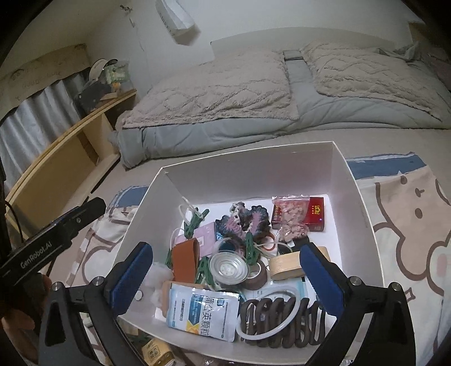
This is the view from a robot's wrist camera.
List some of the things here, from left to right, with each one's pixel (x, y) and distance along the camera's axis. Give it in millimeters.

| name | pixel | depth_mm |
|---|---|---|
| brown leather case | [185, 255] | 265 |
| green plastic clip | [195, 220] | 337 |
| green plastic clip | [203, 272] | 240 |
| white blue packet | [214, 314] | 178 |
| purple hair clip | [241, 220] | 274 |
| green plastic clip | [252, 255] | 228 |
| black coiled hose | [257, 317] | 148 |
| white plastic ring | [293, 290] | 171 |
| pink bagged item | [294, 209] | 251 |
| white blue packet | [297, 283] | 207 |
| red box | [314, 219] | 245 |
| white box | [316, 168] | 256 |

